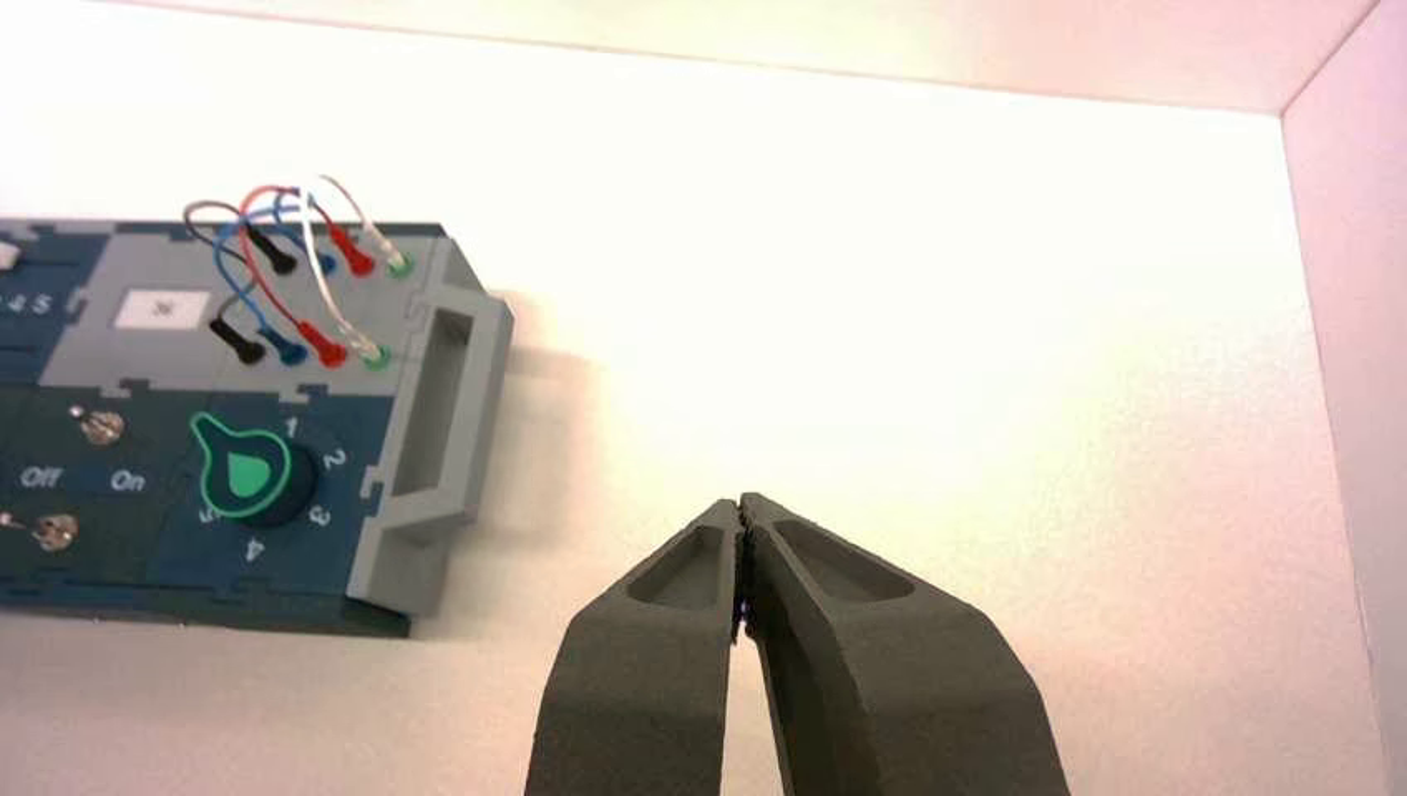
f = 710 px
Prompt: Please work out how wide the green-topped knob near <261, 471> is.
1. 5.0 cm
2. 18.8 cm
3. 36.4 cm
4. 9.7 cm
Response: 1

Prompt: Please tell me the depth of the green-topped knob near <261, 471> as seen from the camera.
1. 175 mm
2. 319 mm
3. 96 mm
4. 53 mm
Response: 2

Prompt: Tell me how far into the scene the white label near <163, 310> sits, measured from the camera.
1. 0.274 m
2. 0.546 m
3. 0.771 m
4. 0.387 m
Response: 4

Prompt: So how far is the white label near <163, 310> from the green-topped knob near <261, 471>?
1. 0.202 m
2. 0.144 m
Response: 2

